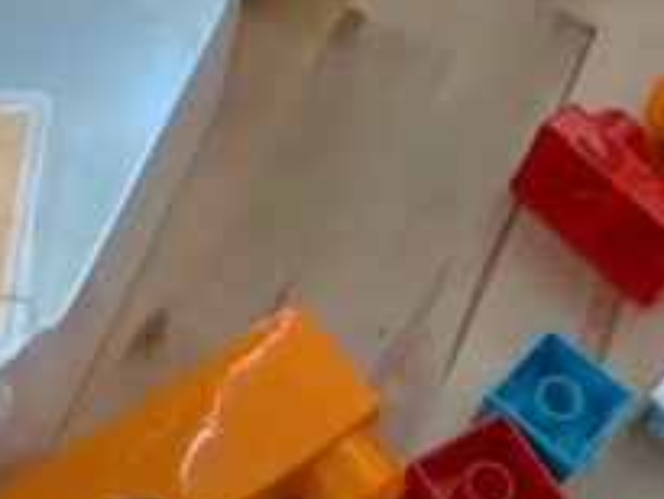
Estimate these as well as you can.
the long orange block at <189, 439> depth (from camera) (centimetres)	26
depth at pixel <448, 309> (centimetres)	33
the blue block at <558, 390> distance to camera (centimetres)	29
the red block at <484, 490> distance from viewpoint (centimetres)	28
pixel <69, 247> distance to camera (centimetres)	31
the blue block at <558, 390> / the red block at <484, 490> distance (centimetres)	4
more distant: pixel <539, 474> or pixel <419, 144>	pixel <419, 144>
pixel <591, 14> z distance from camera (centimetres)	41
